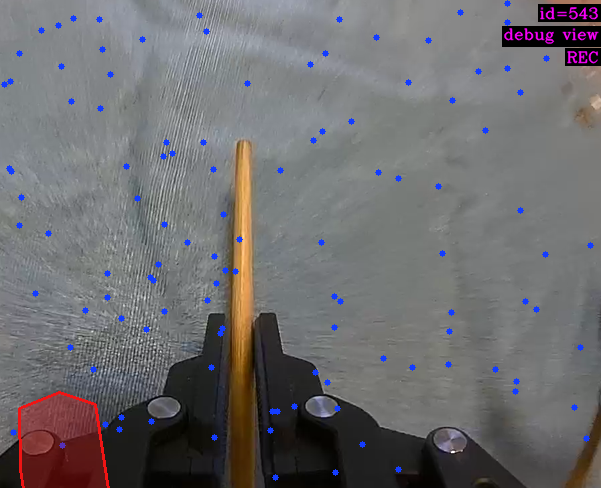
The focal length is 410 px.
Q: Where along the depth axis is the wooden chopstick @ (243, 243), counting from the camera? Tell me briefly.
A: The wooden chopstick @ (243, 243) sits about 0.138 meters away.
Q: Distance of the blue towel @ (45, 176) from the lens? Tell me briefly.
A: It's roughly 0.136 meters from the lens.
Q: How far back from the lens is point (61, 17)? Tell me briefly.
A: Maybe 0.158 meters.
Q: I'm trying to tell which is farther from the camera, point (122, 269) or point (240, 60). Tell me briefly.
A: It's point (240, 60).
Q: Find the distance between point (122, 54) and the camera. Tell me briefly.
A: Depth: 0.165 meters.
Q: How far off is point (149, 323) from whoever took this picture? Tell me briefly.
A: 0.137 meters from the camera.
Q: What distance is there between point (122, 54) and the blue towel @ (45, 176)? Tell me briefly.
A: Close to 0.071 meters.
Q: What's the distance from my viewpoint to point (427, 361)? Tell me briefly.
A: 0.176 meters or so.
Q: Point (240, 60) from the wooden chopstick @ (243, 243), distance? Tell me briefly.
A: Straight line: 0.104 meters.
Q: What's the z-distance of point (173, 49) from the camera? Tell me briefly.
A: About 0.176 meters.
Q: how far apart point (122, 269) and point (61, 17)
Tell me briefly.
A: 0.137 meters or so.
